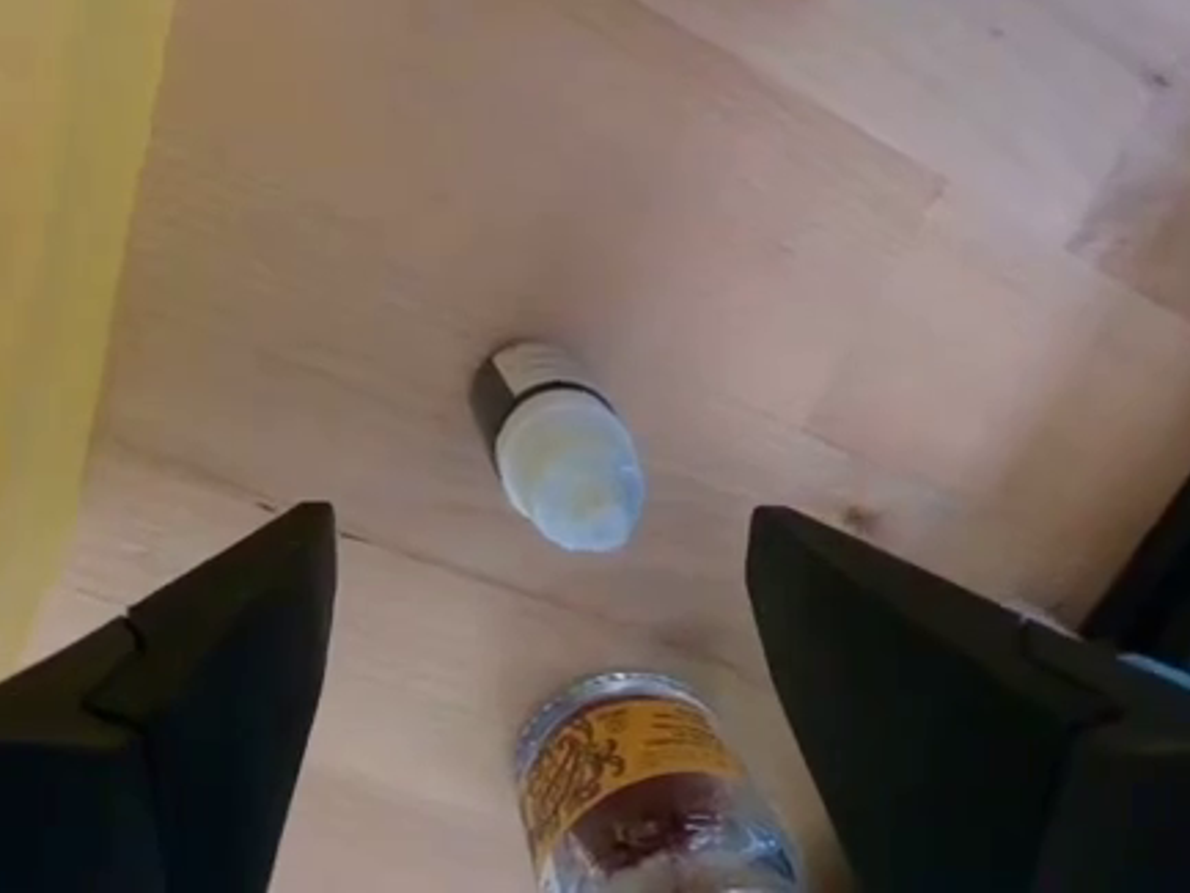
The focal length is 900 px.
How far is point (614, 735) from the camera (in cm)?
15.2
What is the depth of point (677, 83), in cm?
13.6
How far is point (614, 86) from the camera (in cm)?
13.4
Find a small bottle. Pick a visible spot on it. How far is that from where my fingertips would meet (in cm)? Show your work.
Where the fingertips would meet: pixel (555, 546), depth: about 10.9 cm
Small bottle: pixel (556, 430), depth: about 11.1 cm
Ahead = object depth - fingertip depth = 11.1 - 10.9 = 0.2 cm
Right of the fingertips: about 0.0 cm
Down from the fingertips: about -1.4 cm
Straight-line distance = sqrt(ahead^2 + right^2 + down^2) = sqrt(0.2^2 + 0.0^2 + (-1.4)^2) = 1.4 cm
